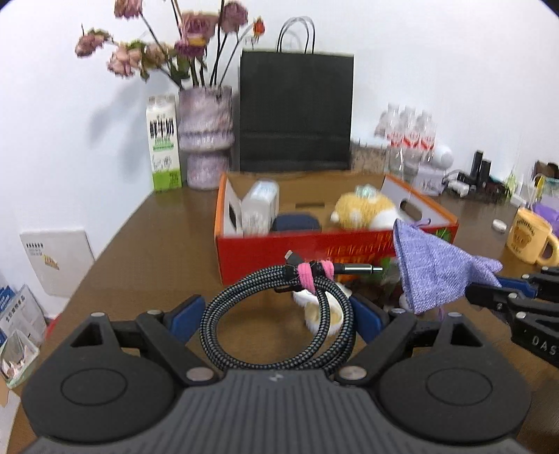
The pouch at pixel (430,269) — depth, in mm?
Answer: 176
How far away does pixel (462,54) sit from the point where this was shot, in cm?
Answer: 53.4
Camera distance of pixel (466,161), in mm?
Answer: 726
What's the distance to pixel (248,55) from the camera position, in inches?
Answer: 18.5
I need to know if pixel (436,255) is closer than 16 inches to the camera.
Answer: yes
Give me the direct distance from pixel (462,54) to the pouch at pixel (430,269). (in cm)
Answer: 86.5
